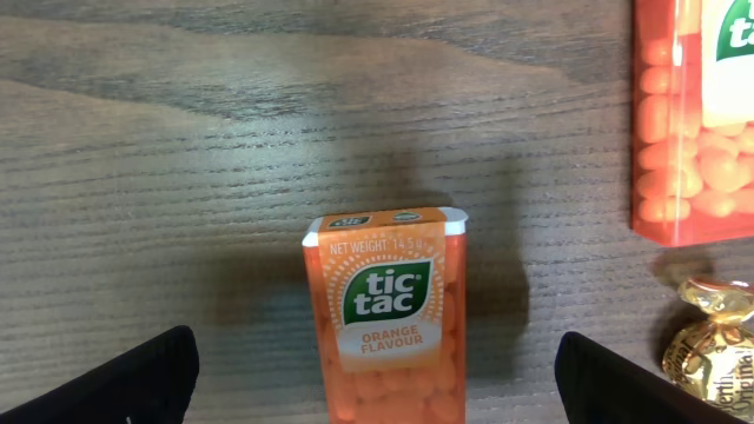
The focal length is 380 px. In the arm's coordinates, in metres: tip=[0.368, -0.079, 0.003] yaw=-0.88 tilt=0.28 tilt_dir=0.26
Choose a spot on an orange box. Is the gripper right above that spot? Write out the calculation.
Orange box: pixel (385, 257)
Where the gripper would land: (369, 354)
Error right in the picture ≈ 0.004 m
Error up in the picture ≈ 0.027 m
Picture right, in the arm's axes = (cos(yaw), sin(yaw)) = (cos(-0.88), sin(-0.88)) = (0.637, -0.771)
Picture up, in the arm's axes = (-sin(yaw), cos(yaw)) = (0.771, 0.637)
Move = error right × picture right + error up × picture up = 0.004 × (0.637, -0.771) + 0.027 × (0.771, 0.637) = (0.023, 0.014) m
Target = tip + move = (0.368, -0.079) + (0.023, 0.014) = (0.391, -0.065) m
Length of the move = √(0.023² + 0.014²) = 0.027 m
Lined up (within 0.02 m)? 0.027 ≥ 0.02, so no
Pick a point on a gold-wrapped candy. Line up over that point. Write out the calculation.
Gold-wrapped candy: pixel (708, 359)
Where the gripper would land: (369, 354)
Error right in the picture ≈ 0.092 m
Error up in the picture ≈ -0.005 m
Picture right, in the arm's axes = (cos(yaw), sin(yaw)) = (cos(-0.88), sin(-0.88)) = (0.637, -0.771)
Picture up, in the arm's axes = (-sin(yaw), cos(yaw)) = (0.771, 0.637)
Move = error right × picture right + error up × picture up = 0.092 × (0.637, -0.771) + (-0.005) × (0.771, 0.637) = (0.055, -0.074) m
Target = tip + move = (0.368, -0.079) + (0.055, -0.074) = (0.423, -0.153) m
Length of the move = √(0.055² + (-0.074)²) = 0.092 m
Lined up before moving (within 0.02 m)? 0.092 ≥ 0.02, so no
